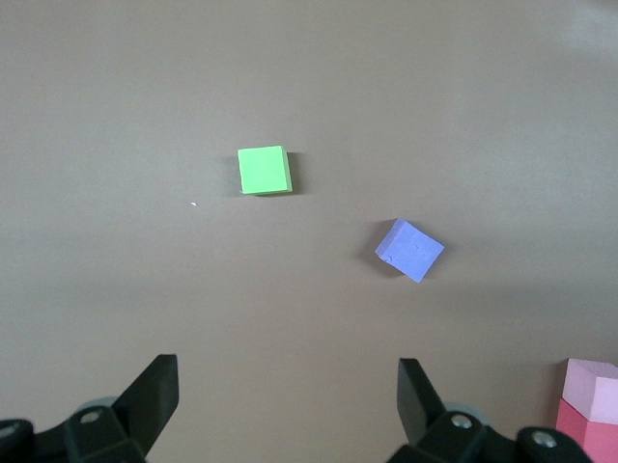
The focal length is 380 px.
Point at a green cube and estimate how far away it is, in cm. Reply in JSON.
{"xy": [265, 168], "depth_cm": 49.4}
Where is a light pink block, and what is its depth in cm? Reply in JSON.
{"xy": [591, 383], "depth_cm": 50.1}
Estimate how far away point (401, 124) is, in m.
0.535
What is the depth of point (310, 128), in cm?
54.3
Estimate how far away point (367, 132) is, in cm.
53.9
